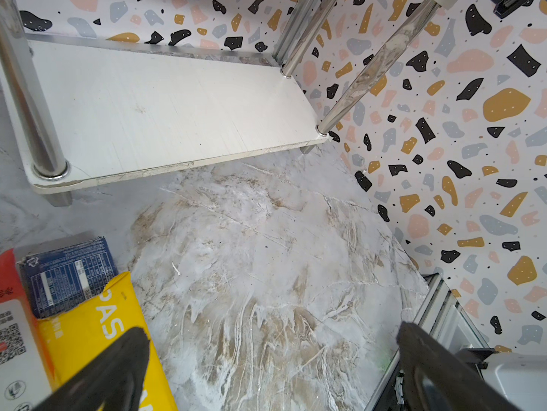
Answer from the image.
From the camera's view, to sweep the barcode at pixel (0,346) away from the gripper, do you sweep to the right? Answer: no
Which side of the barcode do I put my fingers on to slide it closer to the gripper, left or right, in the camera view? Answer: left
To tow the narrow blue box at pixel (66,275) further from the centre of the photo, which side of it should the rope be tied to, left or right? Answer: left
